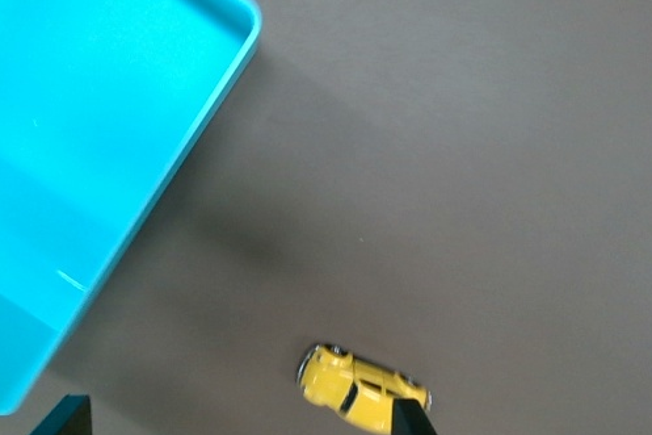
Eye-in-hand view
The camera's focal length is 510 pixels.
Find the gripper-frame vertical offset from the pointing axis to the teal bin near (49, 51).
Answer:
That's 6.5 inches up, gripper frame.
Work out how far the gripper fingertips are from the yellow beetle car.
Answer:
The gap is 10.0 inches.
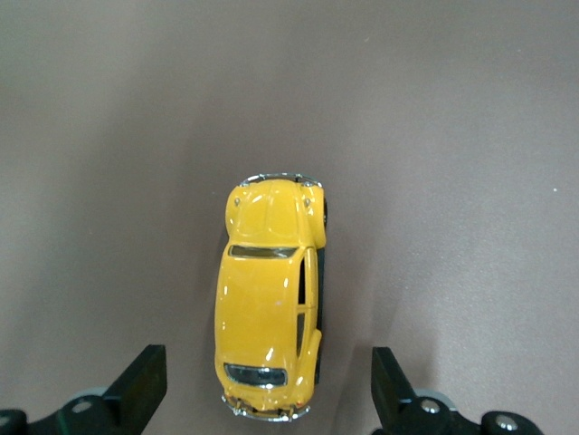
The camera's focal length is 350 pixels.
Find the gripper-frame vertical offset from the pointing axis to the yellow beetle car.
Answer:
That's 1.6 inches up, gripper frame.
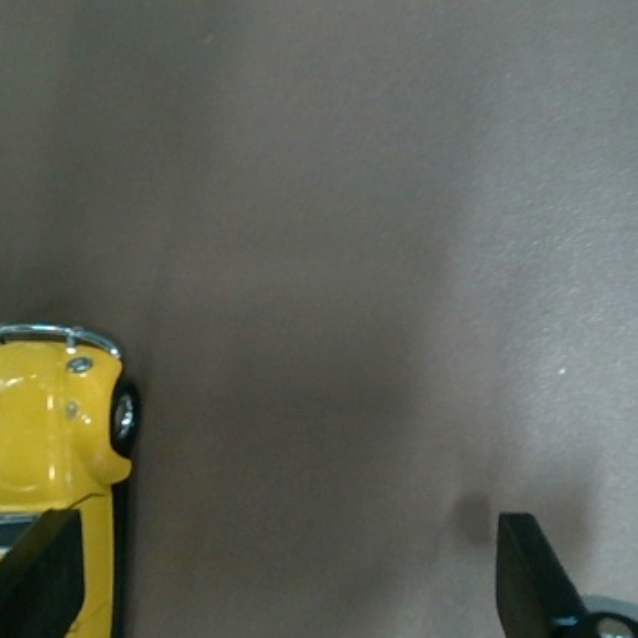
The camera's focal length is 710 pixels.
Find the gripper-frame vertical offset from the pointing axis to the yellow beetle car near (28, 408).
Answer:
That's 1.2 inches up, gripper frame.
